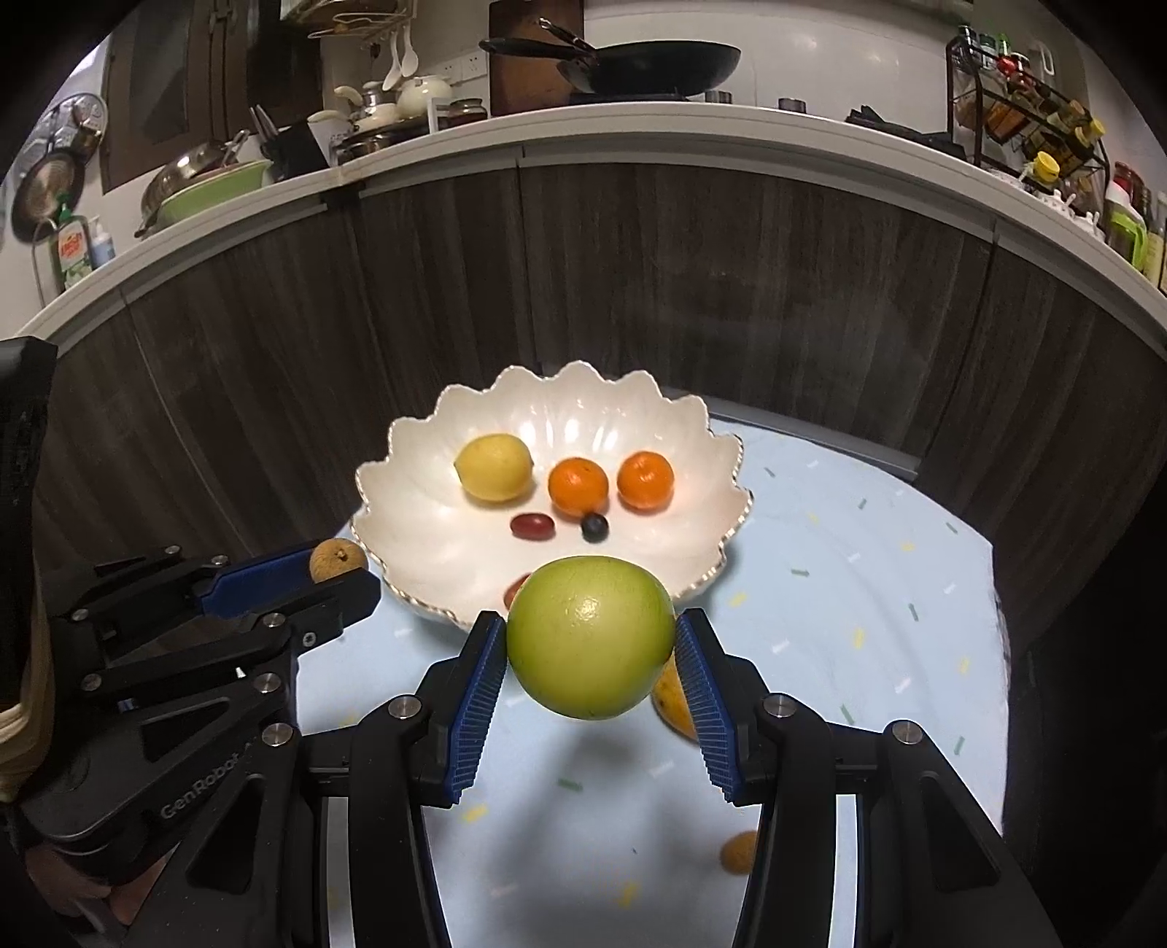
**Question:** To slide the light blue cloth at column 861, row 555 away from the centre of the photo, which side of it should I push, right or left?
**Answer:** left

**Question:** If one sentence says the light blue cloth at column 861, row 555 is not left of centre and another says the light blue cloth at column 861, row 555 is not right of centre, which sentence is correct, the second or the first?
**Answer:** the first

